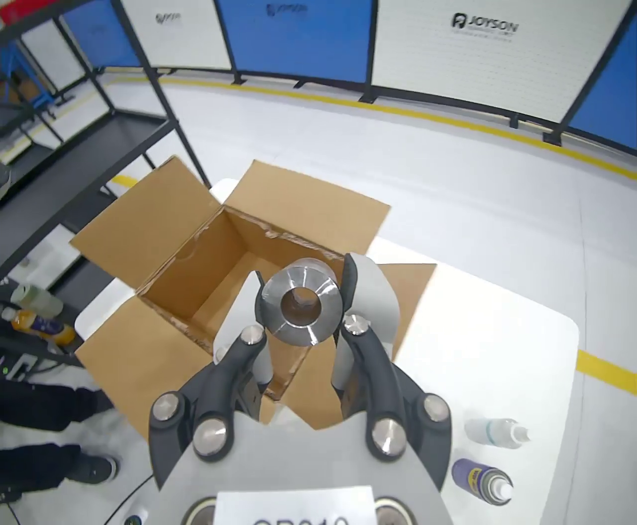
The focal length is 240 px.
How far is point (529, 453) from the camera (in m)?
0.36
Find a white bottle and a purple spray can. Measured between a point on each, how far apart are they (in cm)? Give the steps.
White bottle: at (494, 431), depth ≈ 32.8 cm
Purple spray can: at (480, 477), depth ≈ 29.9 cm
Gap in the image plane ≈ 5.8 cm
Depth gap = 32.8 - 29.9 = 2.9 cm
Total distance = sqrt(gap in the image plane^2 + depth gap^2) = sqrt(5.8^2 + 2.9^2) = 6.5 cm
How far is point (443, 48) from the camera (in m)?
1.64
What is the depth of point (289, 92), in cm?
239.3
